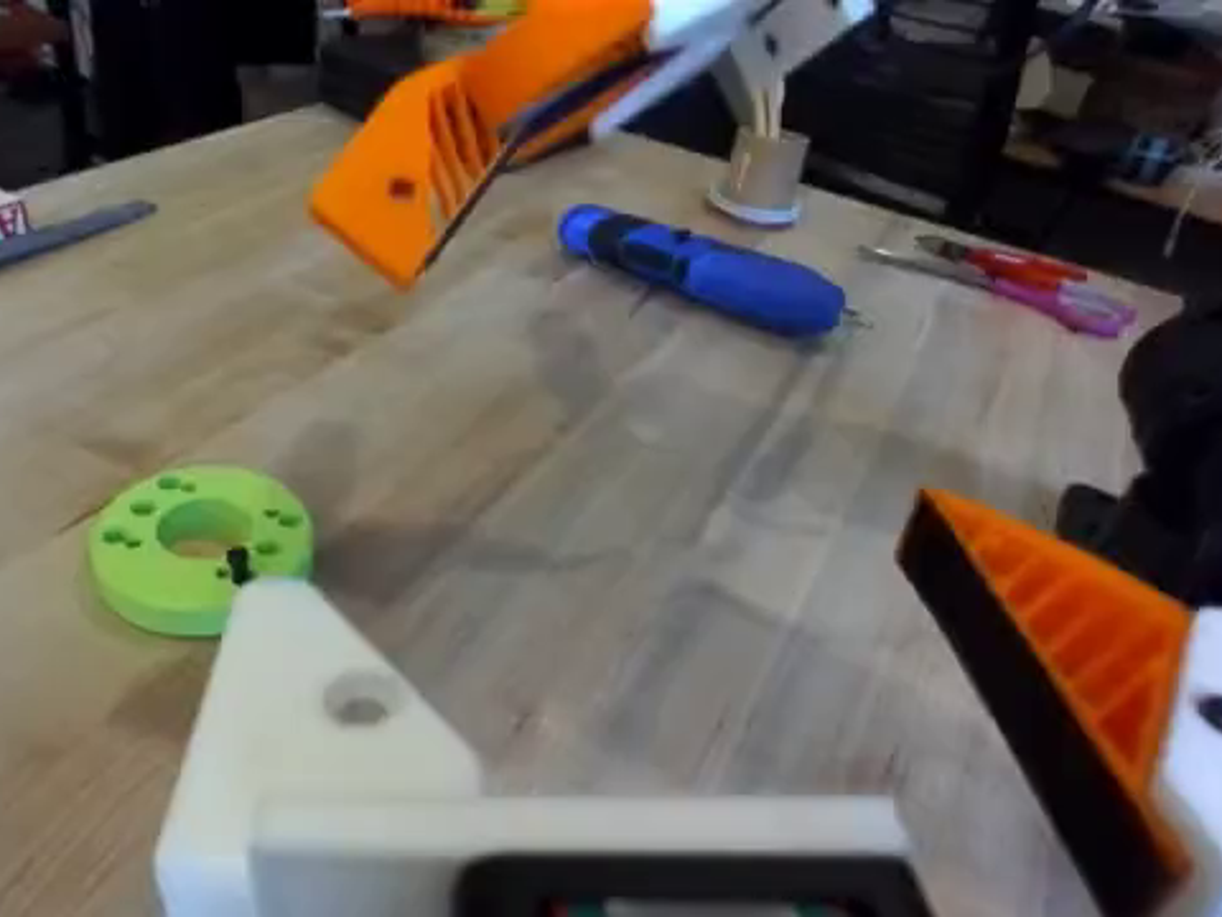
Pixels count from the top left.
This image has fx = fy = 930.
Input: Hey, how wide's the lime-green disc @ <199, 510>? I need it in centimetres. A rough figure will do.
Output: That'd be about 9 centimetres.
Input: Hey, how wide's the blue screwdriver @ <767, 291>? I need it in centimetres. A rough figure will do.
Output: That'd be about 4 centimetres.
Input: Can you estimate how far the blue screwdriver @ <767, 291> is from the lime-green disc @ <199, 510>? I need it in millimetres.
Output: Straight line: 399 millimetres.
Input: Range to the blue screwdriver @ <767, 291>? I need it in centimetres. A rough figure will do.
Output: Approximately 61 centimetres.
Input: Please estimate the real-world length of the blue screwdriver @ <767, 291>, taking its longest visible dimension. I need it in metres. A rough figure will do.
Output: That's around 0.21 metres.
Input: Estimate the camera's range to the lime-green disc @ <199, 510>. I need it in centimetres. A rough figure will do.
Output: Depth: 40 centimetres.
